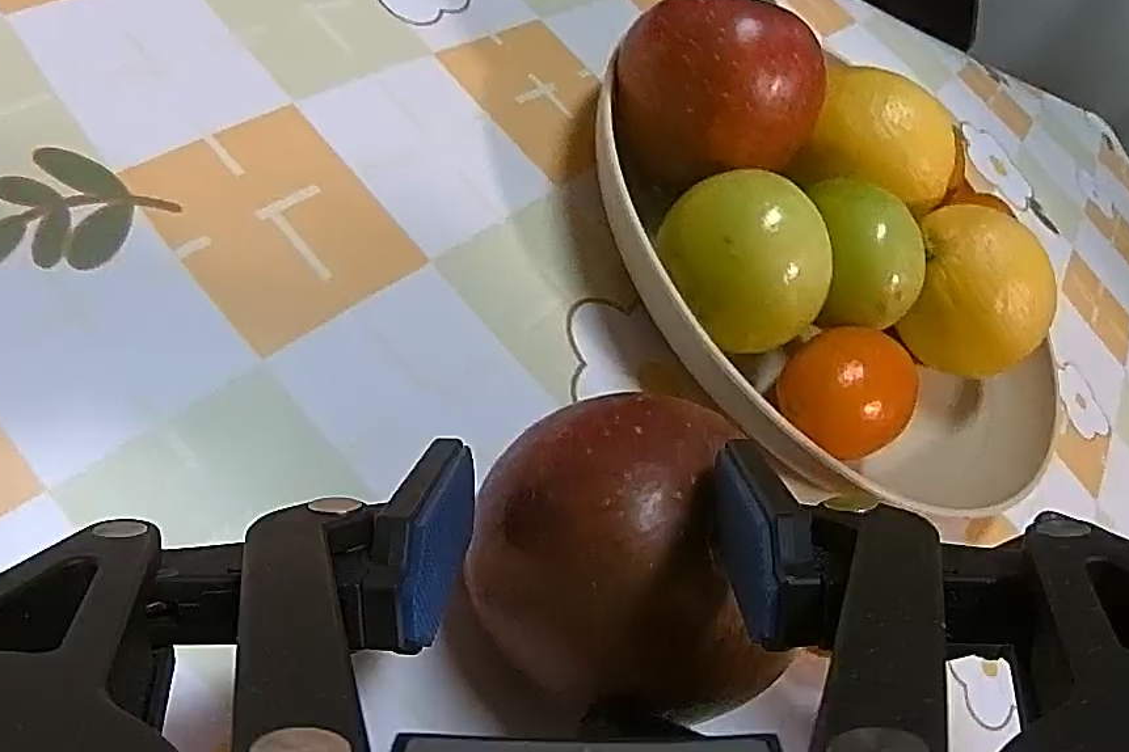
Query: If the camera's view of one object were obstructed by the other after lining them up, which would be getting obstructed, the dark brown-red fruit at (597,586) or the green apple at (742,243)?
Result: The green apple
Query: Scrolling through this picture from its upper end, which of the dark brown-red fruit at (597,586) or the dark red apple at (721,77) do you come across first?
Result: The dark red apple
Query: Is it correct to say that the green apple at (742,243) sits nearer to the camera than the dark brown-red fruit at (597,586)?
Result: No
